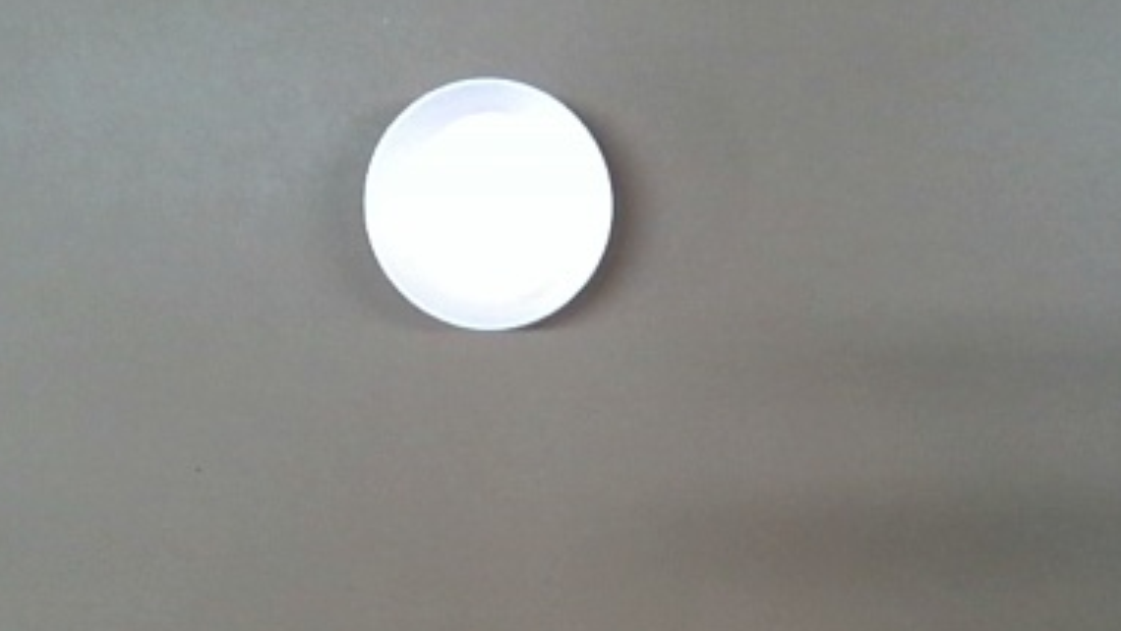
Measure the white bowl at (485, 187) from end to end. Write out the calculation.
Physical size ≈ 12.5 cm
Edges: (364, 204), (612, 204)
Size in the image = 612 − 364 = 248 px
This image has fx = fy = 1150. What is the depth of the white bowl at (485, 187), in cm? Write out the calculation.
Depth = focal length × physical size / size in the image = 1150 × 12.5 / 248 = 58.0 cm
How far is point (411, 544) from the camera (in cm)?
62.4
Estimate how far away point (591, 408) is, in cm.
60.9
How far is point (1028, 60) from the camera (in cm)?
57.1
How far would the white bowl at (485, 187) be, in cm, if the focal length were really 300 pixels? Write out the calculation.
Depth = focal length × physical size / size in the image = 300 × 12.5 / 248 = 15.1 cm
